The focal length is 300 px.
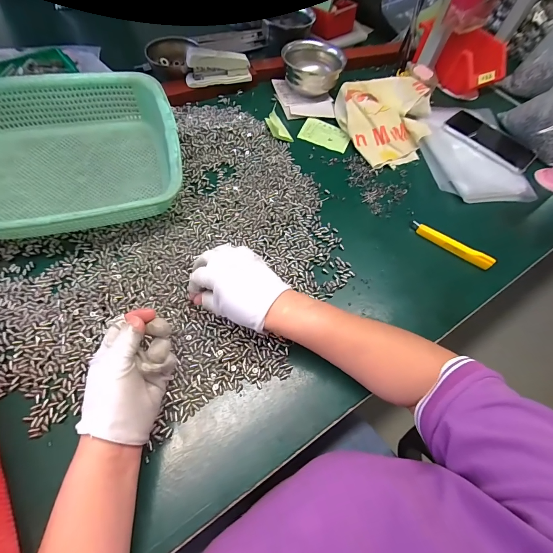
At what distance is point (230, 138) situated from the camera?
1.695 ft

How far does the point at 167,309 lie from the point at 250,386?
0.142m

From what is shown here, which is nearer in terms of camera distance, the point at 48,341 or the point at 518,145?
the point at 48,341

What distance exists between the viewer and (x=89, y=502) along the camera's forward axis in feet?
0.762

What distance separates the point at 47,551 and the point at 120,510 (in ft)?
0.168

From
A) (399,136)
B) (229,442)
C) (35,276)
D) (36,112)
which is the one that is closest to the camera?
(229,442)

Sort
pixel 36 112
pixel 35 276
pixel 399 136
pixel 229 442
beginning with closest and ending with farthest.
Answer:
pixel 229 442
pixel 35 276
pixel 36 112
pixel 399 136

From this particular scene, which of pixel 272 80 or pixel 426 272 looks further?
pixel 272 80

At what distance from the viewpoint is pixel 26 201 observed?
40.6 cm

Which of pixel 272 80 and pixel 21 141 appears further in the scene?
pixel 272 80

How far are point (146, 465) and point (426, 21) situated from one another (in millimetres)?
948

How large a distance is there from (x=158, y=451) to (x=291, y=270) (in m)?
0.261

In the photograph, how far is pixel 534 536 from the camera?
0.549 ft

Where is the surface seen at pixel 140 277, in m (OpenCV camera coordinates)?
(-0.179, 0.002, 0.393)

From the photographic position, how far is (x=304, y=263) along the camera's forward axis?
1.392ft

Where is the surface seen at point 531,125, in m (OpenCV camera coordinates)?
(0.471, -0.278, 0.549)

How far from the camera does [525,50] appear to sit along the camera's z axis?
2.478ft

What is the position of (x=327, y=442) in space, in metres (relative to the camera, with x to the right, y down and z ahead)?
(0.083, 0.270, 0.483)

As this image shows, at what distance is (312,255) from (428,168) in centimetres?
28.3

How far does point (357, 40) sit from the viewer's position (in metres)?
0.738

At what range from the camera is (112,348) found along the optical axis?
10.68 inches

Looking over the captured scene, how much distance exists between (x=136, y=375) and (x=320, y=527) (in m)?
0.202

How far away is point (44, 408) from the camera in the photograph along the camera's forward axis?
12.51 inches
